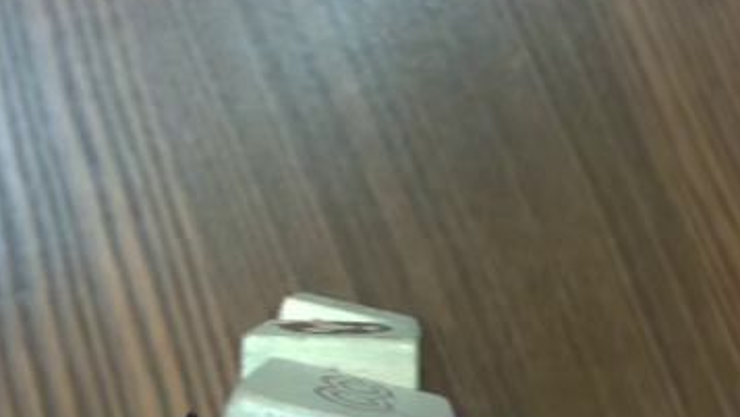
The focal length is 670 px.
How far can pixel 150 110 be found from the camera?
0.18m

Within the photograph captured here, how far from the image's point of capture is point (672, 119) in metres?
0.17

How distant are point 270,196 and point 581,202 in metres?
0.08

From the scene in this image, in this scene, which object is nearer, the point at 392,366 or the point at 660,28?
the point at 392,366

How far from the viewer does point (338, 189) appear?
17.6 centimetres

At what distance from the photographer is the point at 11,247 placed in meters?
0.18

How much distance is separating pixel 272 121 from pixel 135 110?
0.124ft

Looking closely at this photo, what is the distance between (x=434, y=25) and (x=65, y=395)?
0.14 meters

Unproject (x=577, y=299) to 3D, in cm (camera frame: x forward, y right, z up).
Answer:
(17.2, 5.2, -2.3)

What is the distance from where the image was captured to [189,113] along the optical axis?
0.18 meters

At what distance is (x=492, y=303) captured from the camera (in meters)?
0.17

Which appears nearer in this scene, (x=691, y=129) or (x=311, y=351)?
(x=311, y=351)

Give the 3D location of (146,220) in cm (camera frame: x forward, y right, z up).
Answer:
(17.8, -6.0, -0.3)

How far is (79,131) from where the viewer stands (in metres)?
0.18

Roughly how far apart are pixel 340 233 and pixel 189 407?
0.198ft

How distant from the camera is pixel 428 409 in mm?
97

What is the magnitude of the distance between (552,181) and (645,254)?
0.03 meters

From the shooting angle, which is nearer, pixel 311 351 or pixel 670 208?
pixel 311 351

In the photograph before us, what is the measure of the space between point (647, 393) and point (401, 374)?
0.09 m

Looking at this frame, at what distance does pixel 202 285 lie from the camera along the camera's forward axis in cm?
17.6

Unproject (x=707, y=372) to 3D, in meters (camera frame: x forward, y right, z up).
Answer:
(0.169, 0.084, -0.041)
